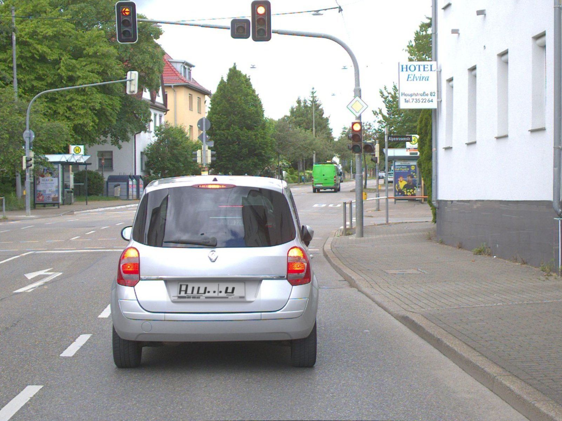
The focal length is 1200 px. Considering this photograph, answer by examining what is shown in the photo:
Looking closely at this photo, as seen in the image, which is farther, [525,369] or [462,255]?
[462,255]

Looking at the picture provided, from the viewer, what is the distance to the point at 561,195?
56.9 ft

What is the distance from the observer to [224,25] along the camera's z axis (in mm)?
31073

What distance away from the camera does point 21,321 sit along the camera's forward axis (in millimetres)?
13416

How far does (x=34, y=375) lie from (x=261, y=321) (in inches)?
75.2

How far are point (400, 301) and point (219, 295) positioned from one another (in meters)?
6.03

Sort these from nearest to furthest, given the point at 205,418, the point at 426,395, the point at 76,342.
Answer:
1. the point at 205,418
2. the point at 426,395
3. the point at 76,342

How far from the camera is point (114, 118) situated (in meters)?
74.8

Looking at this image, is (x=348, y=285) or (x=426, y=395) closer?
(x=426, y=395)

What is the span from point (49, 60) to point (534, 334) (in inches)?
2628

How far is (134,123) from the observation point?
257ft

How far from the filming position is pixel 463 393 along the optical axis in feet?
28.7

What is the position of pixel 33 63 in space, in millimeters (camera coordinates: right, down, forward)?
(-14576, -8608, 71072)

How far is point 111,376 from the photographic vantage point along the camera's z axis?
9467mm

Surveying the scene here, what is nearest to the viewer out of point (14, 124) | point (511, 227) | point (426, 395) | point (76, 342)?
point (426, 395)

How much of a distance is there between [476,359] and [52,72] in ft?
211

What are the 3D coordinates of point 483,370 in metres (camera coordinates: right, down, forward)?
(1.55, 1.22, 9.23)

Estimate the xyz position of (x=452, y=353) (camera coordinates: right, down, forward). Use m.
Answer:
(1.49, 1.23, 10.44)

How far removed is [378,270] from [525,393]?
1106 cm

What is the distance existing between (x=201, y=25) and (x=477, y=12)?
9969 millimetres

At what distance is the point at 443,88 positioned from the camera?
1008 inches

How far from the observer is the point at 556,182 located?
17.6 m

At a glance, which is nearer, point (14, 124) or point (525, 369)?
point (525, 369)
